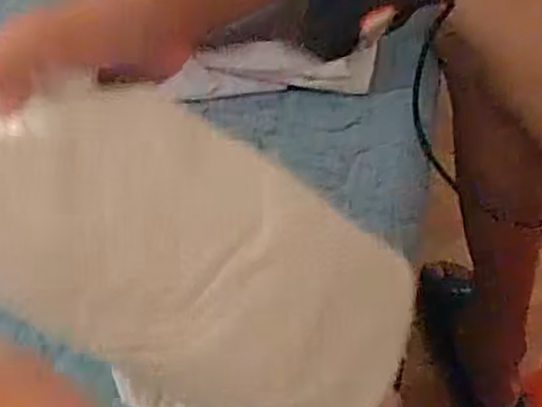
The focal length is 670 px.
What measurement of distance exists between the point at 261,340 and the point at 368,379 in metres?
0.062

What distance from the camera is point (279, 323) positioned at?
1.119 ft

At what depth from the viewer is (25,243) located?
0.319 meters

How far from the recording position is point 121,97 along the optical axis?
360mm

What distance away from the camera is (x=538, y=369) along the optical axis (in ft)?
1.831

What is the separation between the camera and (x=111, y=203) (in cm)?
33.3

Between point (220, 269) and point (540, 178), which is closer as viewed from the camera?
point (220, 269)

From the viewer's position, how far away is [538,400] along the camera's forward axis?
0.544 meters

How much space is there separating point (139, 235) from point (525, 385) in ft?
1.262

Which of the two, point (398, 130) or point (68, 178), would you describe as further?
point (398, 130)

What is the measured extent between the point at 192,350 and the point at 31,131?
0.133m

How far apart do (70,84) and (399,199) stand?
1.041 feet

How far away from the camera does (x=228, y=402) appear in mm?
337

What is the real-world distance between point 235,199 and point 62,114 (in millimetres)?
96

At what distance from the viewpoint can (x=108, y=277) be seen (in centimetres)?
32.4

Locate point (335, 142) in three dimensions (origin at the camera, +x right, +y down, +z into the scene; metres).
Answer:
(0.054, -0.050, 0.556)

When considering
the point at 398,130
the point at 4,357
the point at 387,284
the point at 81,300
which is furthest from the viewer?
the point at 398,130

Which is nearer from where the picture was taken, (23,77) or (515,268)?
(23,77)

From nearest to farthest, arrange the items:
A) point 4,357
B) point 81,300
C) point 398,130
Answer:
point 4,357 → point 81,300 → point 398,130

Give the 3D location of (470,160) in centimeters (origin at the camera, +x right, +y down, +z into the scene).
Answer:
(17.1, -3.6, 57.3)

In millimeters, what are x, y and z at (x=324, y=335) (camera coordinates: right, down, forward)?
(28, 69, 346)

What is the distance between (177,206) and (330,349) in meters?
0.108

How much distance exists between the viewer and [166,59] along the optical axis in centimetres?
38.4
